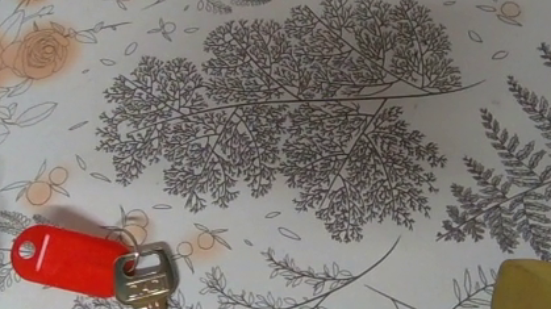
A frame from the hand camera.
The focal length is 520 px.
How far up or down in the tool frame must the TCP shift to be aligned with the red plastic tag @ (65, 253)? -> In the end effector's frame, the vertical correction needed to align with the red plastic tag @ (65, 253) is 7.1 cm down.
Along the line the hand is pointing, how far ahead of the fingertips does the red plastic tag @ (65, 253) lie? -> In the gripper's forward direction, the gap from the tips to the red plastic tag @ (65, 253) measures 8.7 cm.
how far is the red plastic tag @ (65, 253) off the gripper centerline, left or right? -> The lateral shift required before the jaws line up with the red plastic tag @ (65, 253) is 6.7 cm to the left.
